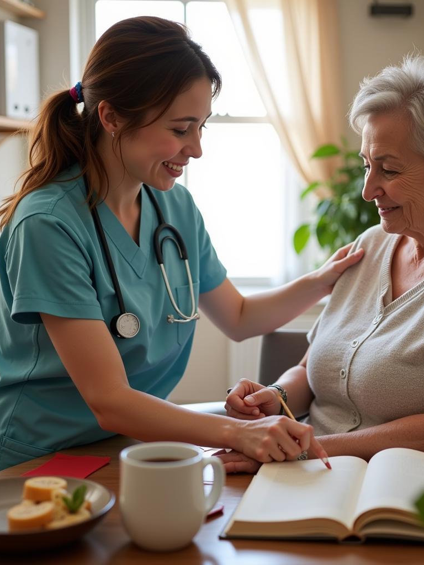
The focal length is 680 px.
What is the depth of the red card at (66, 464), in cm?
117.8
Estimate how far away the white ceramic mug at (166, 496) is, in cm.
80.9
